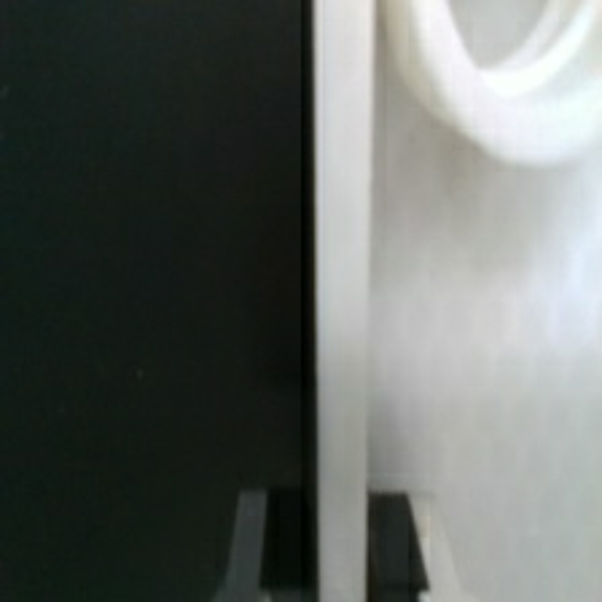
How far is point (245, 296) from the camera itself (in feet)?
0.300

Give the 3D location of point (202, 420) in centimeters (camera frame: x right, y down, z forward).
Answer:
(-2.3, 1.6, 9.7)

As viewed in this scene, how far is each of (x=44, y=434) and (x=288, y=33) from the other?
3.05 inches

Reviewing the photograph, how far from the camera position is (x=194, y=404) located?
0.097m

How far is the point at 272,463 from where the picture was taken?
0.101 meters

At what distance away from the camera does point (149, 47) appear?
84 millimetres

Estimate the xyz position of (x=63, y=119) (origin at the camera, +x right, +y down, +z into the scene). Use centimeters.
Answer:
(-5.0, -2.0, 8.7)

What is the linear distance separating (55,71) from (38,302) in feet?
0.096

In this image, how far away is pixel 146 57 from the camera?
3.32 inches

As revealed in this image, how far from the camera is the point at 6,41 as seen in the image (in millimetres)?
85

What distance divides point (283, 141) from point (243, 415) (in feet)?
0.118

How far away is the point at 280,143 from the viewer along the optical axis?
0.280ft

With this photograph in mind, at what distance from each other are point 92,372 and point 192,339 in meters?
0.024

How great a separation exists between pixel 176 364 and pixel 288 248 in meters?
0.030

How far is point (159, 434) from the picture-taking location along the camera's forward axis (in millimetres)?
99

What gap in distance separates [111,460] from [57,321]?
2.2 centimetres

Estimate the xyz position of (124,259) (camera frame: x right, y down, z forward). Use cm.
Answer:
(-3.9, -0.4, 9.2)

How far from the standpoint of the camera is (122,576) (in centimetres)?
10.7
